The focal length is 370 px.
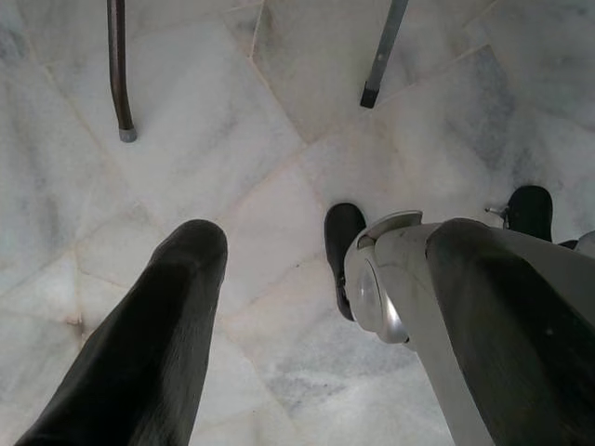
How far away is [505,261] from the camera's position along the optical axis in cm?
7.6

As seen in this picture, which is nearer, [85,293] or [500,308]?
[500,308]

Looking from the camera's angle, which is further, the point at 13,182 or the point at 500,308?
the point at 13,182

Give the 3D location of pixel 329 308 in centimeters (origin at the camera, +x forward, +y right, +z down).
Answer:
(62.4, 4.8, 13.5)

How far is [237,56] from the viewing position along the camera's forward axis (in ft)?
1.932

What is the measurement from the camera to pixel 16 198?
623 millimetres

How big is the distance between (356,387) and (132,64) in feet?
2.122

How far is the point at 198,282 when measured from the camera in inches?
2.95

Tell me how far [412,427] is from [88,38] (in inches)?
32.88

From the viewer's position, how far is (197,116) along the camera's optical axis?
599 millimetres

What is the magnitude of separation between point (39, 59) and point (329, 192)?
515mm

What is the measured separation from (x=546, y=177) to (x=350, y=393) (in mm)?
480

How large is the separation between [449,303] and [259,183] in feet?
1.753

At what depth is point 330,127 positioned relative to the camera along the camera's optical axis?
0.598m

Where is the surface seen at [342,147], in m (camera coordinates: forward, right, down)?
(0.601, 0.068, -0.127)

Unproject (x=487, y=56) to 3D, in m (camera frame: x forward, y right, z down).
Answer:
(0.585, 0.294, -0.269)

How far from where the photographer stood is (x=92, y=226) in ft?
2.043

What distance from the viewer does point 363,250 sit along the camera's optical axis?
0.300 m

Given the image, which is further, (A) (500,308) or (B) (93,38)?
(B) (93,38)

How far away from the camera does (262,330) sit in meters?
0.630

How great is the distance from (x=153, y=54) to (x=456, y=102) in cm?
48.7
